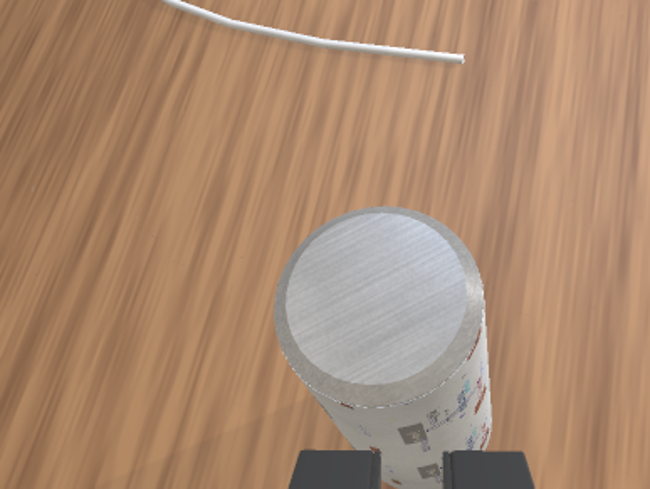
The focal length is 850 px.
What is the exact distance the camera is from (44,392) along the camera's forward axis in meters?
0.365

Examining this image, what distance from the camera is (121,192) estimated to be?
40.0cm

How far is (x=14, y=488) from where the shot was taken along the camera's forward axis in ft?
1.149

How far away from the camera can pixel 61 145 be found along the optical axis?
418 mm

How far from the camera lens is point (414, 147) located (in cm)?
38.1

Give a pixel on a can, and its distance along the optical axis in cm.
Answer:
(390,338), 20.4 cm

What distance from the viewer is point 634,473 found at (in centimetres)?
30.6

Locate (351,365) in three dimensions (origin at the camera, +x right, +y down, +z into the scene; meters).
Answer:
(0.007, 0.028, 0.203)

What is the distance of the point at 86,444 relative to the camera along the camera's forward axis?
352 mm

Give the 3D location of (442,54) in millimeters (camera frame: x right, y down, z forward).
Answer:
(56, -90, 394)

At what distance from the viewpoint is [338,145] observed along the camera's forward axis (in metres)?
0.389

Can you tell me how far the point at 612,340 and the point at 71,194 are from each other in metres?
0.250
